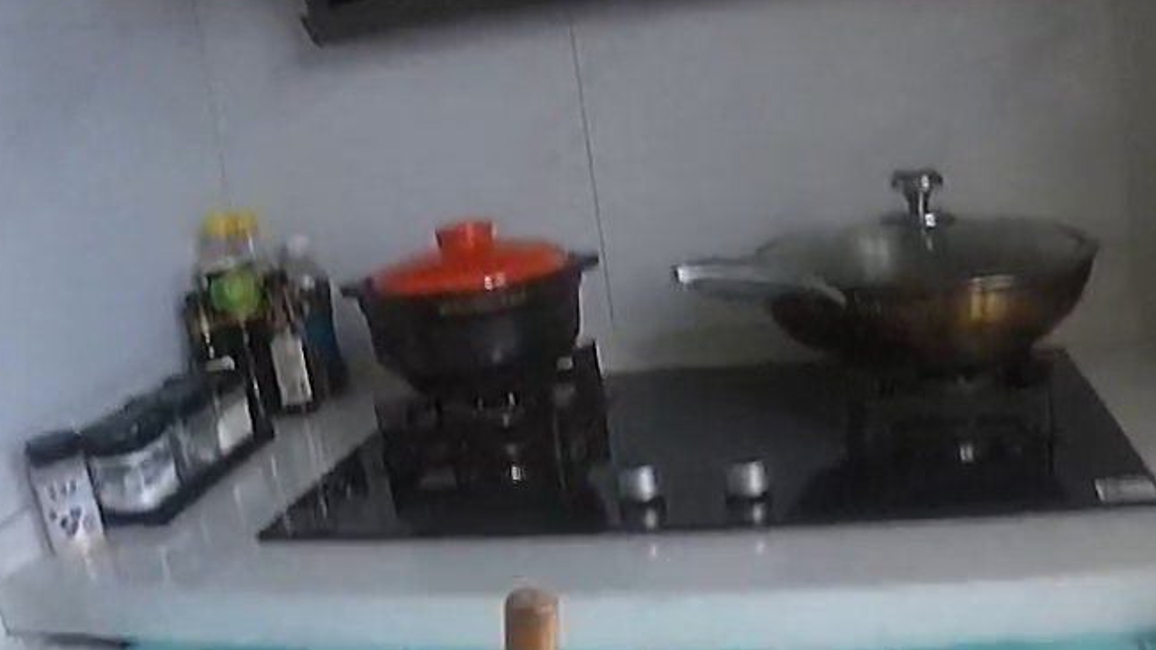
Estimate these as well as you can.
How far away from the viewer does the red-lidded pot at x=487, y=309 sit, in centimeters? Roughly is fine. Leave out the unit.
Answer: 98
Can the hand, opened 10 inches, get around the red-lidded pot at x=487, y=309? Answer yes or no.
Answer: Yes.
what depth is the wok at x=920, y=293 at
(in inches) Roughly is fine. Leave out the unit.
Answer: 32
